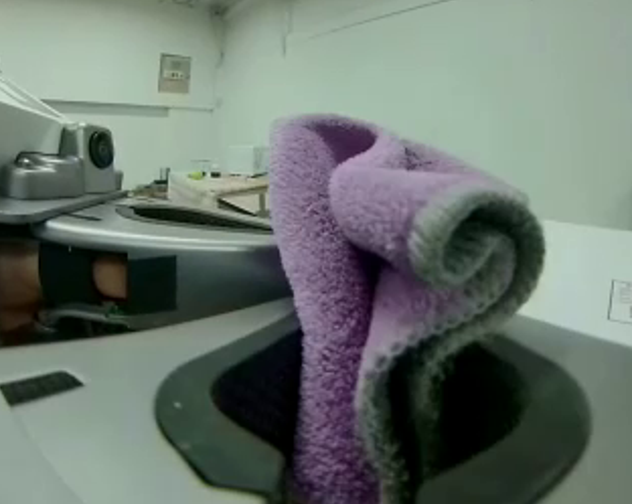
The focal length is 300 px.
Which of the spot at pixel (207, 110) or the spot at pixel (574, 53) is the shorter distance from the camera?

the spot at pixel (574, 53)

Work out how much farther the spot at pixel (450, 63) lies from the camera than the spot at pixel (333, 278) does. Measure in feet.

5.1 feet

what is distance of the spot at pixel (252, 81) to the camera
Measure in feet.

11.6 feet

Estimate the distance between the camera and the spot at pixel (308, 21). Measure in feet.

8.4 feet

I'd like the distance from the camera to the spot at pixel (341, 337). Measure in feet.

0.3 feet

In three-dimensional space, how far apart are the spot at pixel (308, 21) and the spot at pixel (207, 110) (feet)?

8.1 feet

